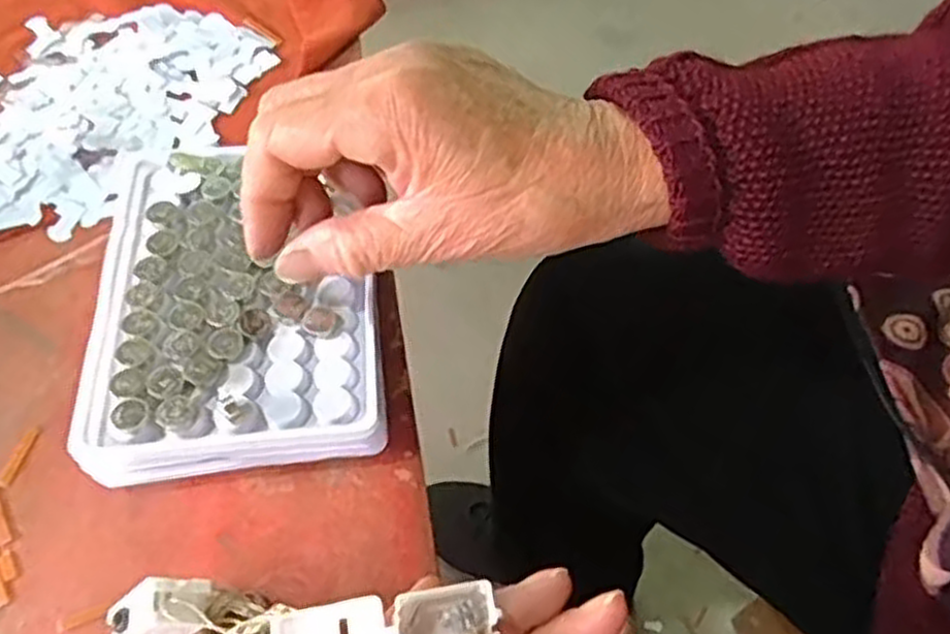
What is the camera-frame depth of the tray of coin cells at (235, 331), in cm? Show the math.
Edge pixels: (227, 148), (227, 473)
Physical span parallel to the image plane ≈ 12.1 cm
Apparent span = 473 - 148 = 325 px
Focal length ≈ 800 px
Depth = focal length · physical span / apparent span = 800 · 12.1 / 325 = 29.8 cm
